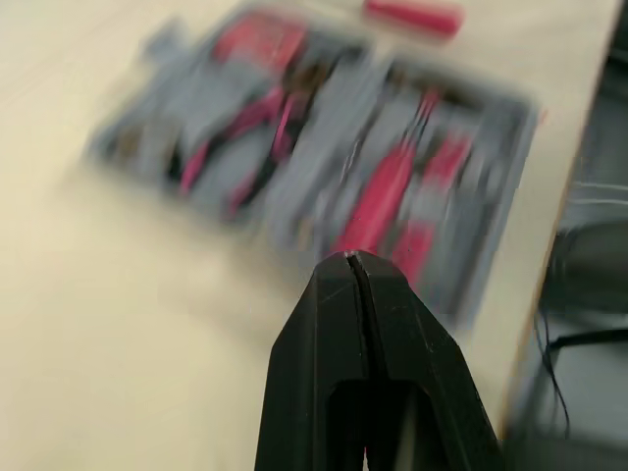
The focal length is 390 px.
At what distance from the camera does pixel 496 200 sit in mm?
240

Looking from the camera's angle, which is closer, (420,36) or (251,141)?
(251,141)

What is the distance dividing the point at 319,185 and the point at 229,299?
0.087 meters

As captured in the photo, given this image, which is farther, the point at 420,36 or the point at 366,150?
the point at 420,36

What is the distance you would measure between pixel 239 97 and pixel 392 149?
0.376ft

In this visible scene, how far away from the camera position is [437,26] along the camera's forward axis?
0.339m

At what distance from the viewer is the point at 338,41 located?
30.8 cm

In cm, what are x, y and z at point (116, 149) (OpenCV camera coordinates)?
(-12.6, -5.3, 24.2)

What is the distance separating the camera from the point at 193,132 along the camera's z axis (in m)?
0.257

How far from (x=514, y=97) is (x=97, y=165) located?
0.957ft

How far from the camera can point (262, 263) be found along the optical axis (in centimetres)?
22.0

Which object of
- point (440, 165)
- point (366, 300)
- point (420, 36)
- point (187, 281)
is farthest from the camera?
point (420, 36)

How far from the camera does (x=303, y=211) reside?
0.748 feet

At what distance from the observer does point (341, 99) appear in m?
0.276

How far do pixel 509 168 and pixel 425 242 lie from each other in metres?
0.088

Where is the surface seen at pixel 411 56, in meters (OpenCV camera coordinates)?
(0.083, -0.153, 0.330)

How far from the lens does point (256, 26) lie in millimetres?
307

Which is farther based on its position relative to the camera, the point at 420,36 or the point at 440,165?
the point at 420,36

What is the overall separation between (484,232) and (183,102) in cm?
21.8

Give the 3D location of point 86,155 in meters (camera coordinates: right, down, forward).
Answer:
(-0.141, -0.048, 0.235)

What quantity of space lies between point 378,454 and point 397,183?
19.5cm

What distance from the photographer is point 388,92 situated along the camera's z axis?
0.284 meters

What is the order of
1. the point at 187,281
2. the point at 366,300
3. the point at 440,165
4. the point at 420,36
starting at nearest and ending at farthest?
1. the point at 366,300
2. the point at 187,281
3. the point at 440,165
4. the point at 420,36
